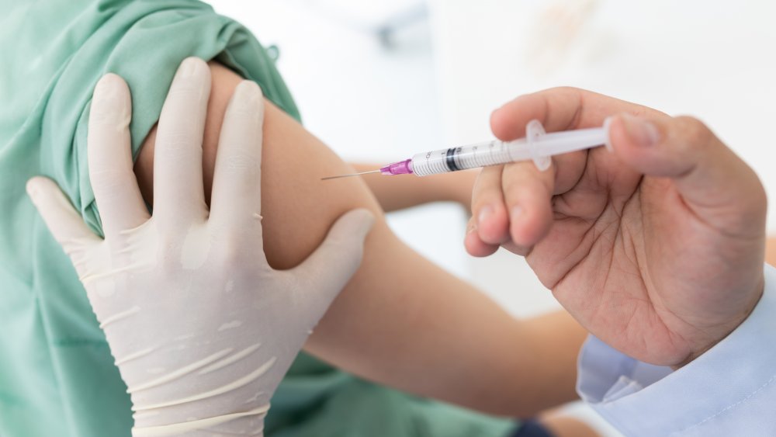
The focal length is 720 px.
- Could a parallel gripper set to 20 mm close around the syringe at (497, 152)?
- Yes.
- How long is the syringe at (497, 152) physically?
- 109 mm.
